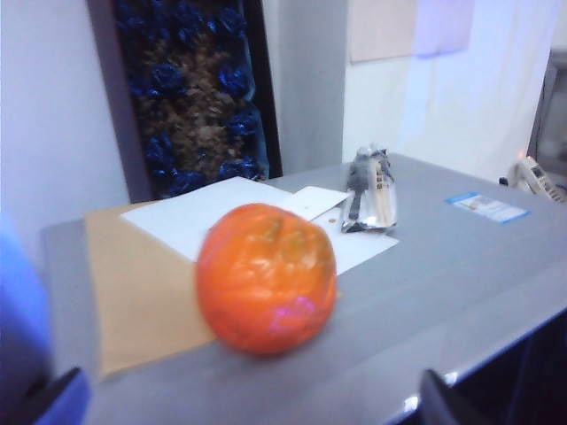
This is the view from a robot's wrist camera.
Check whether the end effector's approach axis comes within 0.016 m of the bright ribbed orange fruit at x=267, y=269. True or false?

False

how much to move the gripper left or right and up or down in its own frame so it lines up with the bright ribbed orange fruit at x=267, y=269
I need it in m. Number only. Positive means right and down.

-0.003, 0.031

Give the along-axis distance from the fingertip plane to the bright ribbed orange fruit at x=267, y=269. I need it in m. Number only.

0.082

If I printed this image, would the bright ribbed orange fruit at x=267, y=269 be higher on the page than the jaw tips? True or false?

True

